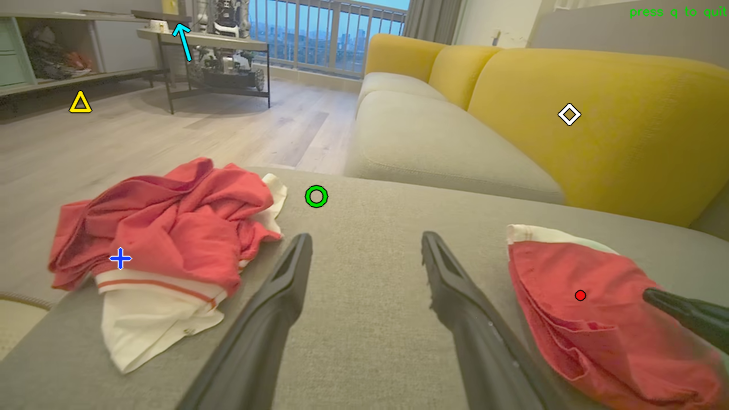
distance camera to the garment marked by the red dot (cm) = 23
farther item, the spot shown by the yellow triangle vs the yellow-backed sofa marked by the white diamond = spot shown by the yellow triangle
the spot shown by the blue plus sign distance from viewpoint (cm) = 20
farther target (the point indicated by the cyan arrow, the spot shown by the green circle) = point indicated by the cyan arrow
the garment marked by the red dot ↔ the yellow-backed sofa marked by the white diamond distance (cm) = 78
